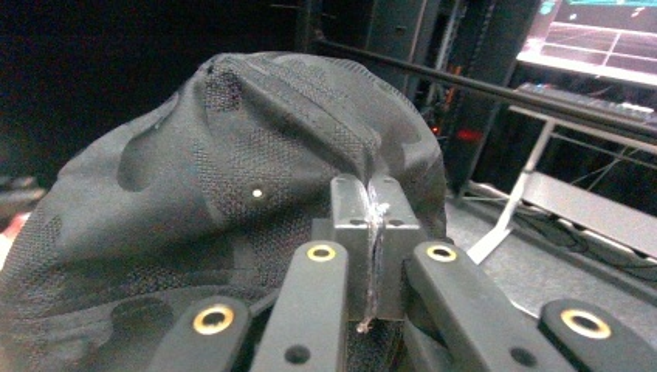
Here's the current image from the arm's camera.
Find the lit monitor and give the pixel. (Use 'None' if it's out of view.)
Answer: <597, 39>
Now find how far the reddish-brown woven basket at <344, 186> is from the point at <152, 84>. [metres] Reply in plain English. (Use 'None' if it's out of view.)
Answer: None
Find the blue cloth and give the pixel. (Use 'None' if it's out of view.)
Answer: None
